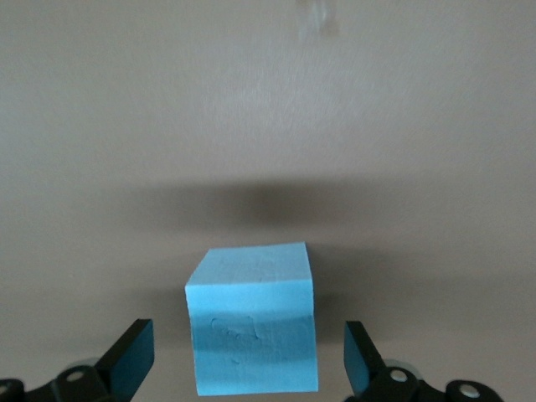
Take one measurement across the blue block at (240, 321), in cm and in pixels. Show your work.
Actual span: about 5.7 cm
Opposite edges: (190, 326), (314, 316)
Span in the image = sqrt((314 - 190)^2 + (326 - 316)^2) = 124 px
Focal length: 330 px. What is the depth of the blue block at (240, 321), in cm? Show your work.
Distance = focal length * actual span / span in the image = 330 * 5.7 / 124 = 15.2 cm
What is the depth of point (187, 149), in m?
0.199
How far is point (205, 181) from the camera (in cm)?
20.3
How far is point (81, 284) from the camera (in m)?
0.220
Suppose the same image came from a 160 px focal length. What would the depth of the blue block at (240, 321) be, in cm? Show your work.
Distance = focal length * actual span / span in the image = 160 * 5.7 / 124 = 7.4 cm
